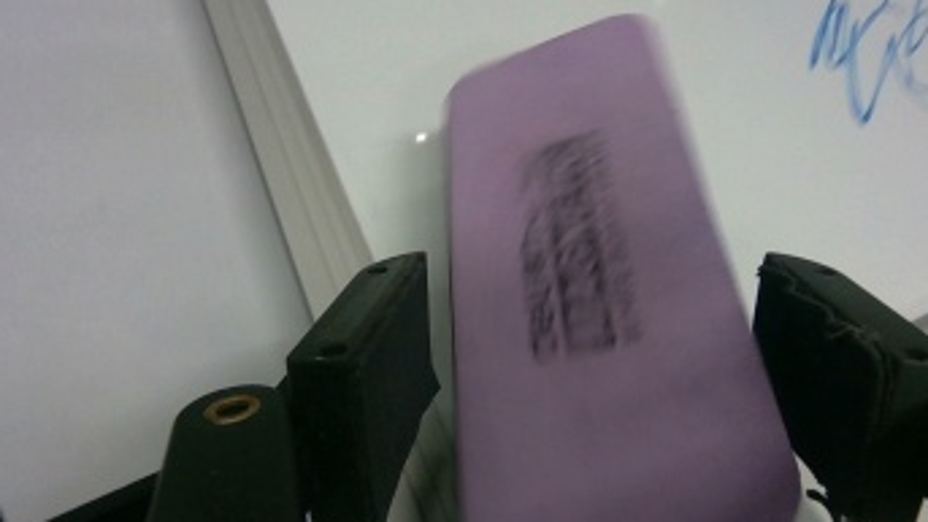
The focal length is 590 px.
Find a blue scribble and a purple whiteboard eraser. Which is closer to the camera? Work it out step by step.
Blue scribble: at (848, 33), depth ≈ 24.1 cm
Purple whiteboard eraser: at (629, 471), depth ≈ 8.0 cm
Compare the depths: 8.0 < 24.1
Closer to the camera: purple whiteboard eraser
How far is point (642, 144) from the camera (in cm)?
10.7
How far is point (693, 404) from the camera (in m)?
0.083
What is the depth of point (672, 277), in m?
0.092
